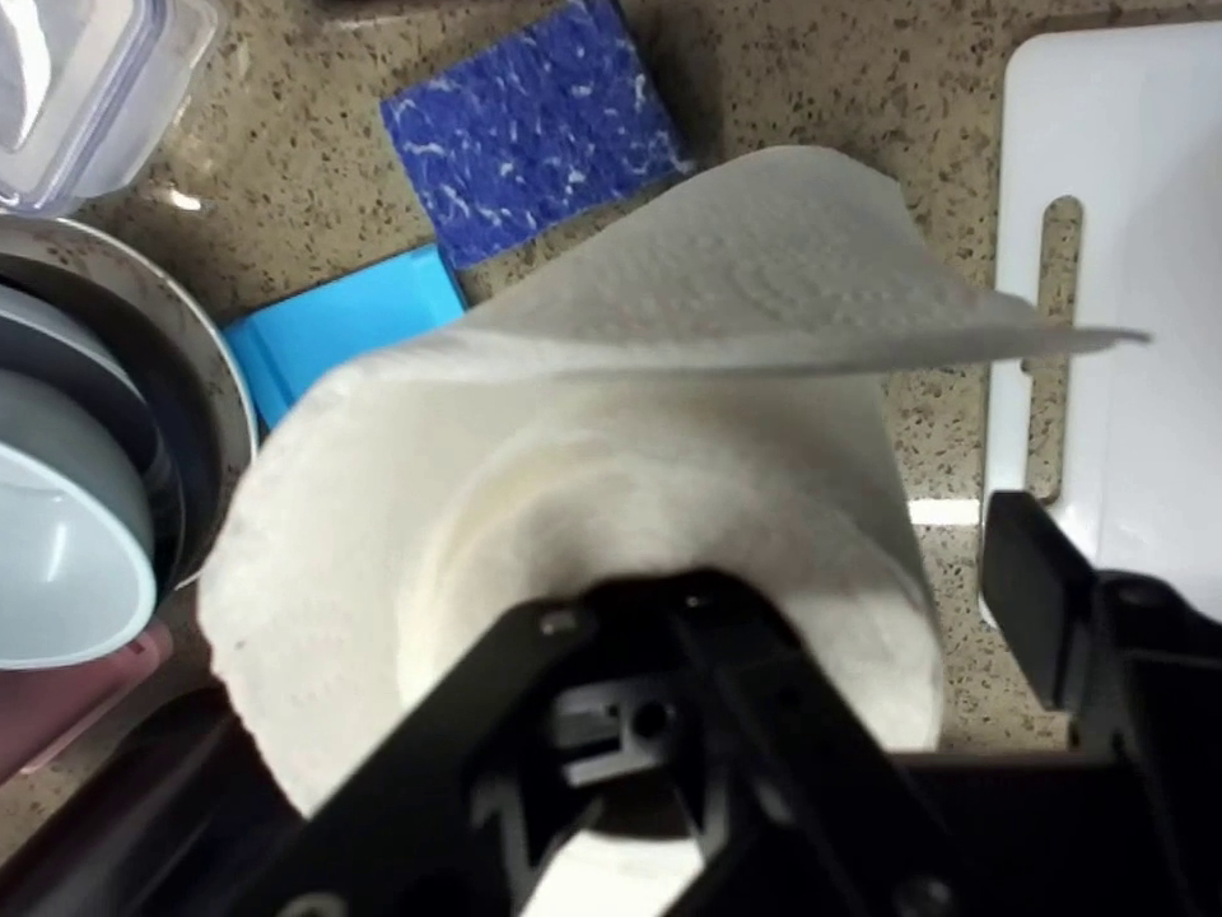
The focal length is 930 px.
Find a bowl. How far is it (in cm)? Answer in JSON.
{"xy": [17, 520], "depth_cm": 37.3}
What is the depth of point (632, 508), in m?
0.133
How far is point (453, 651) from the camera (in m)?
0.136
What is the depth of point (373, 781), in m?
0.090
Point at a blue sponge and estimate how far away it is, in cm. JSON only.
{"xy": [531, 135], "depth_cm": 35.2}
